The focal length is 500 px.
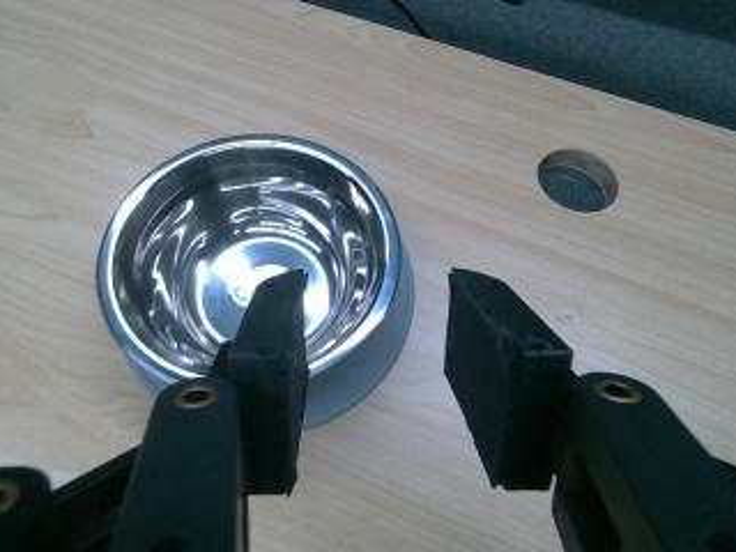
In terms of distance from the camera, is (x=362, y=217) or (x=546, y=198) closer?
(x=362, y=217)

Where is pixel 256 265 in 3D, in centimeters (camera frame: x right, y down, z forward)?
(-6.1, -0.6, 27.0)

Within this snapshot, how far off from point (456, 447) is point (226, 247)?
6.18 inches

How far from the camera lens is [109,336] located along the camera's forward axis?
25.3cm

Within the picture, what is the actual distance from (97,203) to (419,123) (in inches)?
8.28

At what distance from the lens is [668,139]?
341 mm

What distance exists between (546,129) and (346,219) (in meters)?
0.166

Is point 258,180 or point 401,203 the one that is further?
point 401,203

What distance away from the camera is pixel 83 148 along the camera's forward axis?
0.309 metres

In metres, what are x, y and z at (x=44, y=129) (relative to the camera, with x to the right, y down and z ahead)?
(-0.213, -0.096, 0.314)

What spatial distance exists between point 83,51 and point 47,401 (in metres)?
0.258

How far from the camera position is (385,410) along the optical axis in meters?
0.246

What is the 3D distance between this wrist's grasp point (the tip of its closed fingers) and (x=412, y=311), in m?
0.159

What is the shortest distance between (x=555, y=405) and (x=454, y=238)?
0.730ft

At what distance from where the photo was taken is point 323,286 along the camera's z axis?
0.861ft

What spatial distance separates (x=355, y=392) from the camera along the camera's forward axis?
0.246 metres

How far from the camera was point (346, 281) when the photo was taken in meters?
0.253

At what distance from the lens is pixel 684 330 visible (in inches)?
10.91

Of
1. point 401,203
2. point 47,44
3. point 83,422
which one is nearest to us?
point 83,422

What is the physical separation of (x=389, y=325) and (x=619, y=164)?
7.51 inches

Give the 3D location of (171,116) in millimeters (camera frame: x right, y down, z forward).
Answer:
(-132, -107, 326)

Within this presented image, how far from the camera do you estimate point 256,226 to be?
0.272m

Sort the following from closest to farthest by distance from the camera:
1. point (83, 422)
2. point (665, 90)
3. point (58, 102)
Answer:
point (83, 422) < point (58, 102) < point (665, 90)

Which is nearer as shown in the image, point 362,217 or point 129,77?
point 362,217

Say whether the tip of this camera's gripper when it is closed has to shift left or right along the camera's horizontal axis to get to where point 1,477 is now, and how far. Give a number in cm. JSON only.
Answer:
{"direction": "left", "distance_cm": 4.4}

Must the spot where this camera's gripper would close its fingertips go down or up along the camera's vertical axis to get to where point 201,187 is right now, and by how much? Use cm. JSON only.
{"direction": "up", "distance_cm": 5.4}

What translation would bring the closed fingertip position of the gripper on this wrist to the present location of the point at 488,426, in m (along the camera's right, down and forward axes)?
(0.018, 0.016, -0.028)
